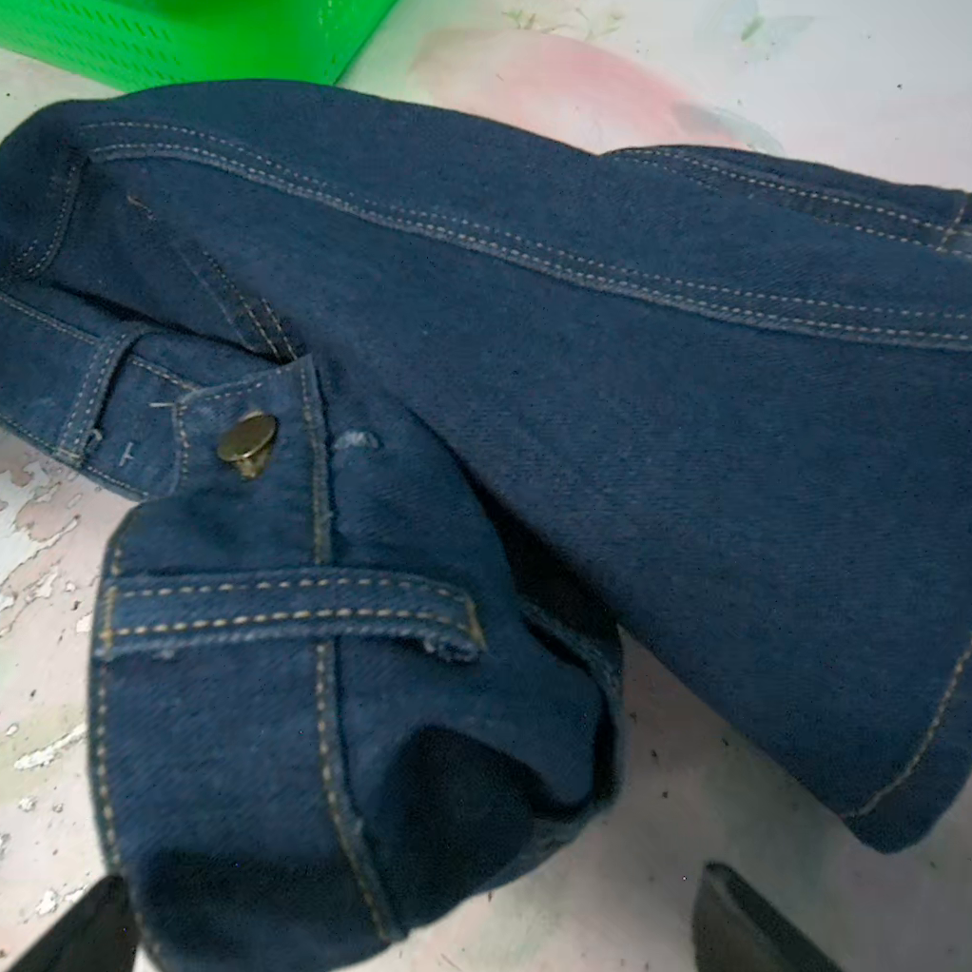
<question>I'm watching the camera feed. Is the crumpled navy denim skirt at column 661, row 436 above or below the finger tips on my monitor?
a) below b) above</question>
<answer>b)</answer>
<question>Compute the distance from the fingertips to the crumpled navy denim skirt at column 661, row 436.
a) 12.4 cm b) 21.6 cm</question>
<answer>a)</answer>
